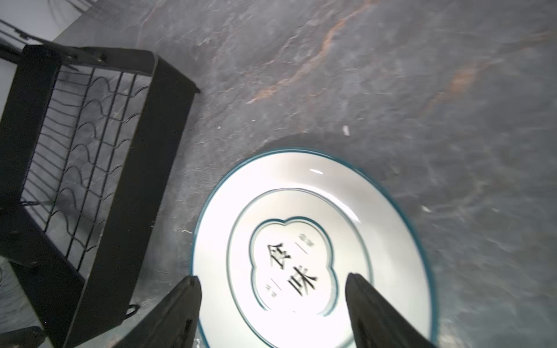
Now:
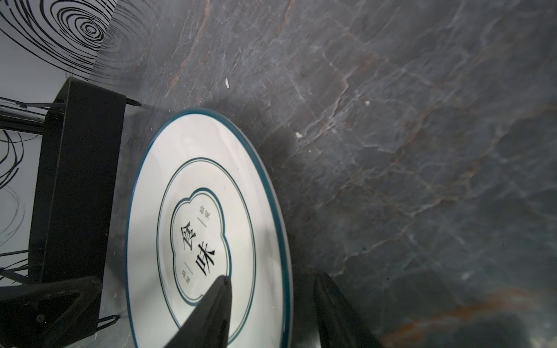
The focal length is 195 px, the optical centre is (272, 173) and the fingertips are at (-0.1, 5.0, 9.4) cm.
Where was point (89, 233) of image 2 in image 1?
[138, 224]
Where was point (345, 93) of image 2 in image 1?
[478, 195]
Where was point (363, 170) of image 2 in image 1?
[482, 256]
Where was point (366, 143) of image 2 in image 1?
[490, 238]
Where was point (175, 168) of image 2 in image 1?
[269, 188]
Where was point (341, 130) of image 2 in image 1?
[468, 221]
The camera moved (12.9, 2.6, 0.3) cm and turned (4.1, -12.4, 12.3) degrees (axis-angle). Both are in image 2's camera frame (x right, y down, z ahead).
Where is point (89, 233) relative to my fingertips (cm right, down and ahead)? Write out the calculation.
In image 1: (138, 224)
Lens distortion: small
With the camera's turn undone = (138, 224) rotated by (-4.1, 12.4, -12.3) degrees = (204, 254)
Disparity in x = 204 - 89 = 115 px
Pixels from centre = 204 - 272 = -68 px
Depth = (focal length × move right - pixels from centre × move ahead) / disparity = (195 × 12.9 - (-68) × 0.3) / 115 = (2515.5 - (-20.4)) / 115 = 2535.9 / 115 = 22.1 cm
Right of the camera ≈ -20.8 cm
Down from the camera ≈ 6.4 cm
Offset = (right, down, depth) - fingertips = (-20.8, 6.4, 22.1) - (-0.1, 5.0, 9.4) = (-20.7, 1.4, 12.7) cm
Would closing now pinch that exact spot? no
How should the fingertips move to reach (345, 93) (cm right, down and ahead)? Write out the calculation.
In image 1: (478, 195)
Lens distortion: small
With the camera's turn undone = (478, 195) rotated by (-4.1, 12.4, -12.3) degrees = (599, 154)
Disparity in x = 599 - 345 = 254 px
Pixels from centre = 599 - 272 = 327 px
Depth = (focal length × move right - pixels from centre × move ahead) / disparity = (195 × 12.9 - 327 × 0.3) / 254 = (2515.5 - 98.1) / 254 = 2417.4 / 254 = 9.5 cm
Right of the camera ≈ 3.6 cm
Down from the camera ≈ -3.7 cm
Offset = (right, down, depth) - fingertips = (3.6, -3.7, 9.5) - (-0.1, 5.0, 9.4) = (3.7, -8.7, 0.1) cm
Would closing now pinch that exact spot? no
